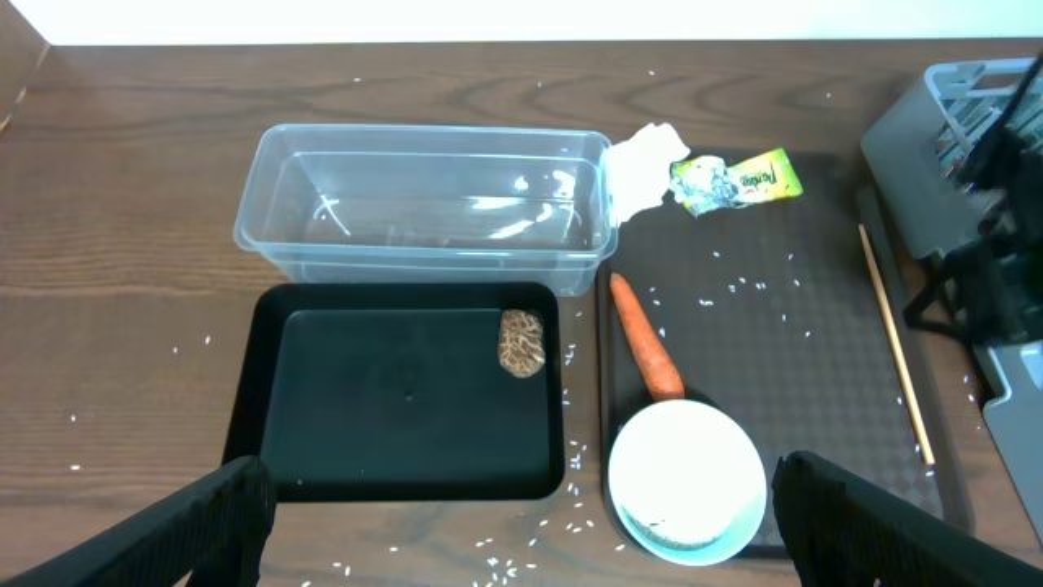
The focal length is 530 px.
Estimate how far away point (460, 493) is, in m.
0.442
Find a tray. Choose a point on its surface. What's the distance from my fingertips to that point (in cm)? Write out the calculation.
Where the fingertips would meet: pixel (519, 481), depth: about 9.5 cm
Tray: pixel (385, 414), depth: about 46.8 cm
Ahead = object depth - fingertip depth = 46.8 - 9.5 = 37.3 cm
Right of the fingertips: about -12.3 cm
Down from the fingertips: about 7.3 cm
Total distance = sqrt(ahead^2 + right^2 + down^2) = sqrt(37.3^2 + (-12.3)^2 + 7.3^2) = 39.9 cm
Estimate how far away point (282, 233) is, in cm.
50.5
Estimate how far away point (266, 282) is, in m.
0.526
